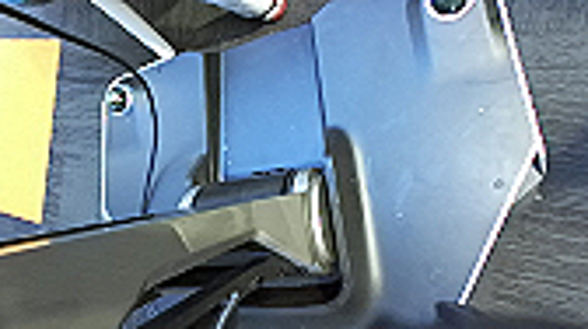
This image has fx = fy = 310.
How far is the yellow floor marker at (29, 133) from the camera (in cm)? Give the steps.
True size ≈ 60.5 cm
Endpoints: (29, 40), (29, 218)
Apparent size = 218 − 40 = 178 px
Depth = focal length × true size ÷ apparent size = 310 × 60.5 ÷ 178 = 105.4 cm
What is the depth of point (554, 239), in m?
0.546
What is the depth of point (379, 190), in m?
0.390
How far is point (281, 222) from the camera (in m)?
0.296
